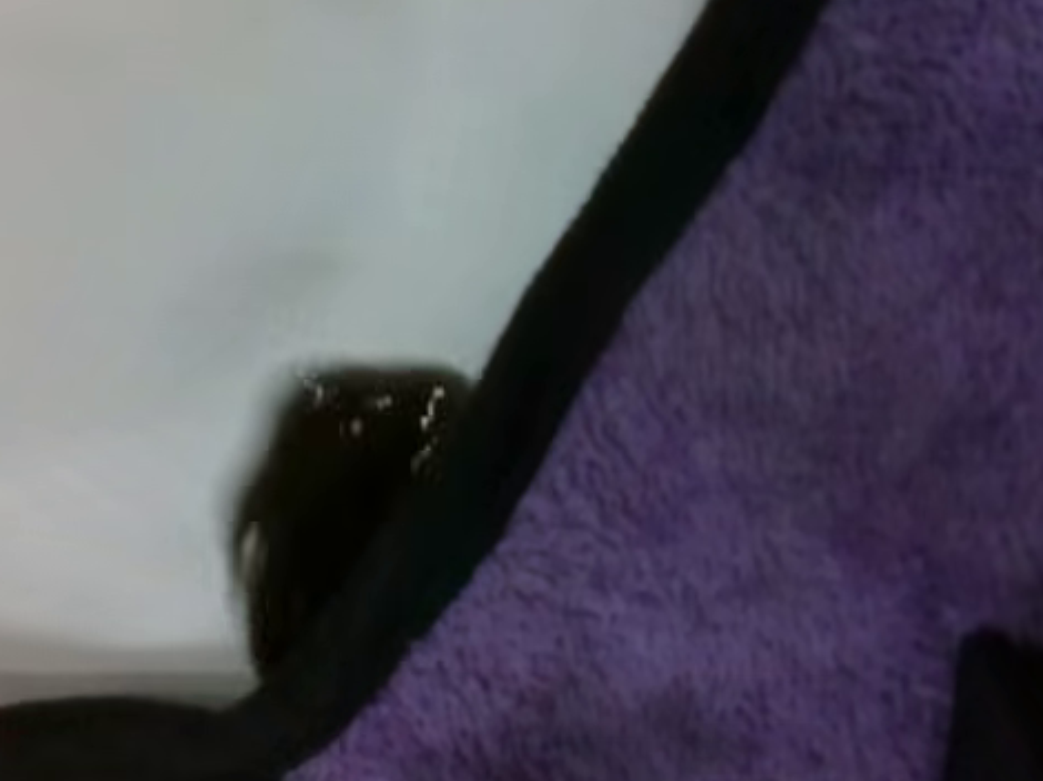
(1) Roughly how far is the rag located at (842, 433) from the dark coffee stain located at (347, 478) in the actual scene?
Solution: 2 inches
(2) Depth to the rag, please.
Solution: 5 inches
